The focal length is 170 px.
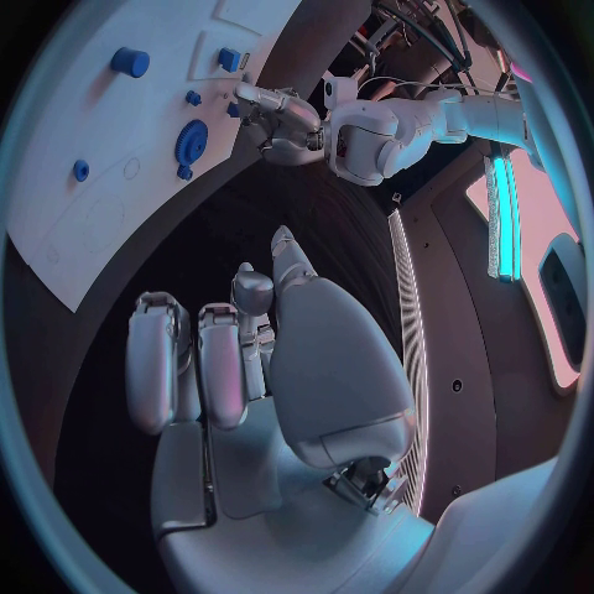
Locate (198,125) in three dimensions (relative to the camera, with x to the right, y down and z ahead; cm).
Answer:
(-13.1, -19.3, 16.6)

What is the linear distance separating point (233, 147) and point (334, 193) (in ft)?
4.656

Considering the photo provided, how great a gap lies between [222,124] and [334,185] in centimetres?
167.3

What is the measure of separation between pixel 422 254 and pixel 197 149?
233.0 centimetres

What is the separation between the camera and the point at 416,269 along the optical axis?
166.4 cm

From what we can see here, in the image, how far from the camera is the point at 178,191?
9.28 inches

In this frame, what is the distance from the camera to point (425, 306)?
133.9 cm

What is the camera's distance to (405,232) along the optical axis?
218.4cm

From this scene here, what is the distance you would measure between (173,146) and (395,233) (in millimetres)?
2962

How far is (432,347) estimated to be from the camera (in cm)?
108.2

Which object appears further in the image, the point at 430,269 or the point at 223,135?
the point at 430,269

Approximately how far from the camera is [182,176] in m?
0.206

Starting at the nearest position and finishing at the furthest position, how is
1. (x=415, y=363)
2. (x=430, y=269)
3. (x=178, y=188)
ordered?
(x=178, y=188) → (x=415, y=363) → (x=430, y=269)

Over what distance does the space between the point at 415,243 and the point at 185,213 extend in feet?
8.293

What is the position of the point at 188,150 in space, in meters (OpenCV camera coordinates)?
(-0.147, -0.168, 0.178)

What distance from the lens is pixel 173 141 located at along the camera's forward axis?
15.5 cm

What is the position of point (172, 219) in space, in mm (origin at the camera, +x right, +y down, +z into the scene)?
(-248, -129, 283)

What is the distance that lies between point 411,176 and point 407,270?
180.2cm

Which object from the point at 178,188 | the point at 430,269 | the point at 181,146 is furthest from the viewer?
the point at 430,269

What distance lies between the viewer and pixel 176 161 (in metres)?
0.185

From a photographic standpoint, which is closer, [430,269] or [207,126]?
[207,126]

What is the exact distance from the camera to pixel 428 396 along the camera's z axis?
90.5cm

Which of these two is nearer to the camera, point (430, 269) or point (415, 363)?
point (415, 363)
